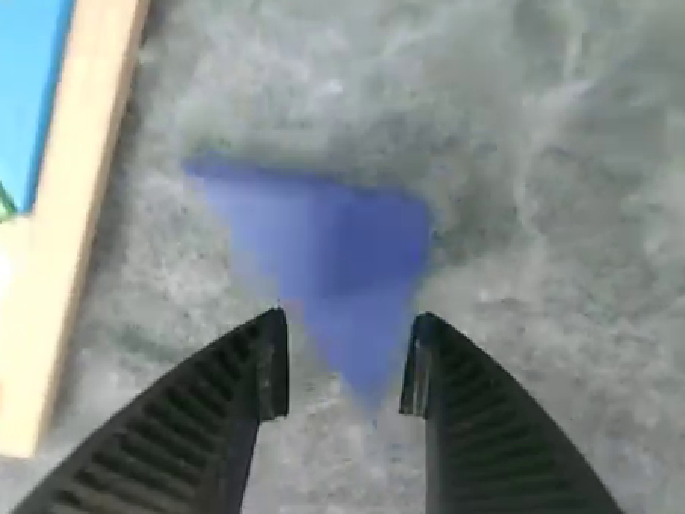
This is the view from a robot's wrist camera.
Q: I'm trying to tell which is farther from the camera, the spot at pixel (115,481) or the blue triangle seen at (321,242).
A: The blue triangle seen at (321,242)
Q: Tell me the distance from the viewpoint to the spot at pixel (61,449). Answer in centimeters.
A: 17.0 cm
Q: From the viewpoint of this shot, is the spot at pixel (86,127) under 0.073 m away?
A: Nope
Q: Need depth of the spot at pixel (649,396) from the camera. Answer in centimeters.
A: 16.3 cm
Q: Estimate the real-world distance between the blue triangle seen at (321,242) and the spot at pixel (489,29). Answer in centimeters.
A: 5.4 cm
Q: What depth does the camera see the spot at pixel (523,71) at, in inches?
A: 5.1 in
